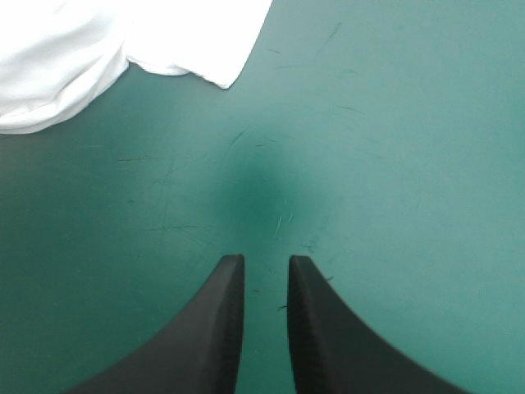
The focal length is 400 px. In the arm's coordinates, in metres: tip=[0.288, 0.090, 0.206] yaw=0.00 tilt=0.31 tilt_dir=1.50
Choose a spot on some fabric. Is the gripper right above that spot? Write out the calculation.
Fabric: at (64, 49)
Spot straight below the gripper: (258, 220)
Error right in the picture ≈ -0.106 m
Error up in the picture ≈ 0.093 m
Picture right, in the arm's axes = (cos(yaw), sin(yaw)) = (cos(0.00), sin(0.00)) = (1.000, 0.000)
Picture up, in the arm's axes = (-sin(yaw), cos(yaw)) = (0.000, 1.000)
Move = error right × picture right + error up × picture up = -0.106 × (1.000, 0.000) + 0.093 × (0.000, 1.000) = (-0.106, 0.093) m
New position = tip + move = (0.288, 0.090) + (-0.106, 0.093) = (0.182, 0.183) m
Length of the move = √((-0.106)² + 0.093²) = 0.141 m
Lined up (within 0.02 m)? 0.141 ≥ 0.02, so no
